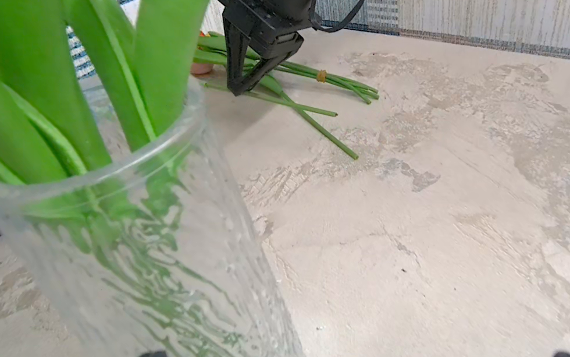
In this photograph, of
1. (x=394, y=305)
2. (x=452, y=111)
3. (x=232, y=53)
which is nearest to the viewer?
(x=394, y=305)

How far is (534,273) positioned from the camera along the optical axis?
0.273m

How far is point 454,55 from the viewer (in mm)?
555

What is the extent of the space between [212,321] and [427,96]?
0.422 m

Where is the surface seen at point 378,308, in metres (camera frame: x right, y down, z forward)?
(0.070, 0.088, 0.285)

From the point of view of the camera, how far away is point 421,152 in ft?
1.320

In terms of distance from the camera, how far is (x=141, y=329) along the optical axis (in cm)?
14.2

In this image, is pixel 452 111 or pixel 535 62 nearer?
pixel 452 111

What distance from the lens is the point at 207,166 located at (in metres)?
0.132

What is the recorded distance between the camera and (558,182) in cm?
32.9

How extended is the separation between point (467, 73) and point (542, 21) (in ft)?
0.535

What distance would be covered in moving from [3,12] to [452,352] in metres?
0.270

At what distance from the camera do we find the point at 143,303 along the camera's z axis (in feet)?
0.447

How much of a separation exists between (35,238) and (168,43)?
0.064 meters

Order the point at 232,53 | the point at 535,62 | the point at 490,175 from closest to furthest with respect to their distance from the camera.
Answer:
the point at 490,175 < the point at 232,53 < the point at 535,62

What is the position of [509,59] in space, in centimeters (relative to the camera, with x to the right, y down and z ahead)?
(33.1, -16.5, 51.7)

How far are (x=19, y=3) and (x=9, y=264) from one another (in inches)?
14.76

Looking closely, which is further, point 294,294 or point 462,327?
point 294,294

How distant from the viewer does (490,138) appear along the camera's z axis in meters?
0.396

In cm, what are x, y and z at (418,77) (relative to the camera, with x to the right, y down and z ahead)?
(19.0, -13.4, 52.2)

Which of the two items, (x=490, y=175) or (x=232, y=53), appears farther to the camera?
(x=232, y=53)

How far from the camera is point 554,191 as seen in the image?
323mm

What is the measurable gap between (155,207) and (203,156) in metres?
0.019
